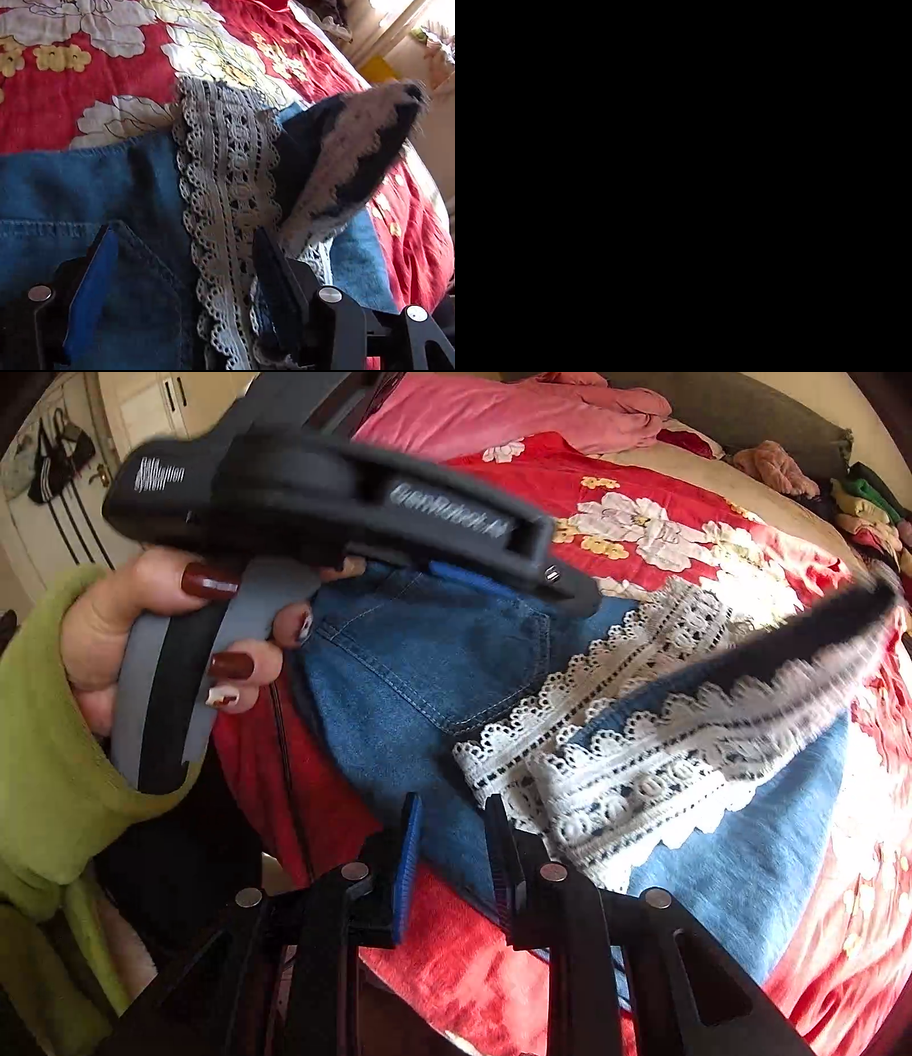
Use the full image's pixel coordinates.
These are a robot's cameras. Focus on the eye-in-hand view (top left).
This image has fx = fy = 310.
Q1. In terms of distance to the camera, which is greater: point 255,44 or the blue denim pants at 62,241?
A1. Point 255,44

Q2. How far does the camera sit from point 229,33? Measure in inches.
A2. 14.0 in

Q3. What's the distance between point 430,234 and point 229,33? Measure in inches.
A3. 14.7 in

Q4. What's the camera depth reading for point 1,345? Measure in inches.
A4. 2.3 in

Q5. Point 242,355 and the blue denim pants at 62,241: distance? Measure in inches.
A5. 4.0 in

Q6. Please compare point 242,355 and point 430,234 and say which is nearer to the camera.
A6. Point 242,355

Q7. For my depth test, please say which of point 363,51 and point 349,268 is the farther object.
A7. Point 363,51

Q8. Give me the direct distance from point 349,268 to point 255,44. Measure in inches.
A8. 11.7 in

